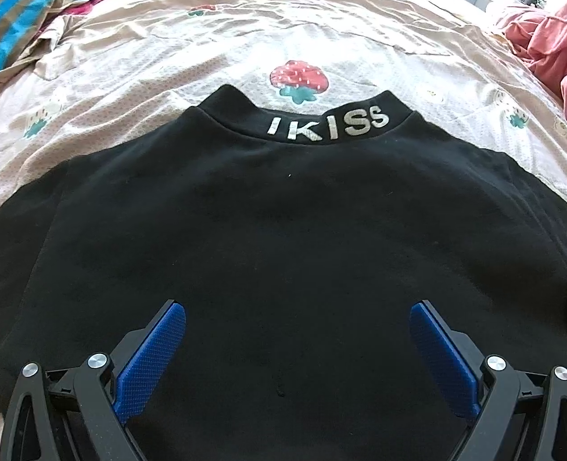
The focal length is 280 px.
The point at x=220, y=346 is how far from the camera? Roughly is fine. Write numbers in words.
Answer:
Twelve centimetres.
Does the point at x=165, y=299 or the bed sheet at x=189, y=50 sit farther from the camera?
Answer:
The bed sheet at x=189, y=50.
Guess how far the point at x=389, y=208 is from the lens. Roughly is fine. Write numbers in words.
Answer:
Fifteen centimetres.
